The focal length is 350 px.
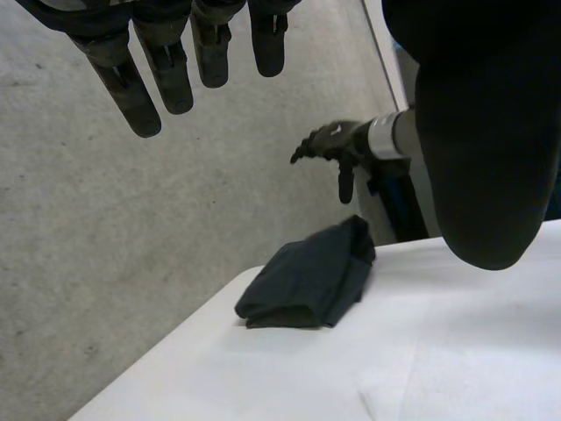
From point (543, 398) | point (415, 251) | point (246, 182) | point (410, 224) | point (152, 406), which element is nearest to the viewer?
point (543, 398)

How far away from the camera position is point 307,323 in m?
0.540

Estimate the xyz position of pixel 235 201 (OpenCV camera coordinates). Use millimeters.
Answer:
(-134, -36, 1008)

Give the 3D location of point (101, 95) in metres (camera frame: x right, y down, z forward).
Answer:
(-0.390, -0.256, 0.739)

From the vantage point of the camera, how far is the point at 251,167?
1096 mm

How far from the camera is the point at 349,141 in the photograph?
520 mm

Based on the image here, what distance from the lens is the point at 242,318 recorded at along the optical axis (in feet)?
2.197

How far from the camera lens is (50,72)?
665 mm

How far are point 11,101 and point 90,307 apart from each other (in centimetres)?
39.5

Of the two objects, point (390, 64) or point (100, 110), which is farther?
point (390, 64)

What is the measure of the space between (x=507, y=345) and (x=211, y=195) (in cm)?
74.5

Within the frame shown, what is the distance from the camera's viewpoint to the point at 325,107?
5.258 feet

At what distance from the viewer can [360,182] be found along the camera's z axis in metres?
1.761

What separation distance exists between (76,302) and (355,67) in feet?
6.340

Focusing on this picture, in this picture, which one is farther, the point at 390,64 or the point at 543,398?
the point at 390,64

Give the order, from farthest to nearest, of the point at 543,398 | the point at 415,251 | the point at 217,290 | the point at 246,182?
the point at 246,182 > the point at 217,290 > the point at 415,251 > the point at 543,398

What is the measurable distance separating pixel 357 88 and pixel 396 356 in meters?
1.852

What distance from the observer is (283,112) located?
4.297 feet

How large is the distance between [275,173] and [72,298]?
74.0cm

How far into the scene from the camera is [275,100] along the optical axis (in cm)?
128.2

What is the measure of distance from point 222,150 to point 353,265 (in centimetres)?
59.0

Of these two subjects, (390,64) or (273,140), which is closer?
(273,140)

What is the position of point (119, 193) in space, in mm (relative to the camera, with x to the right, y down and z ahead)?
(-344, -43, 729)
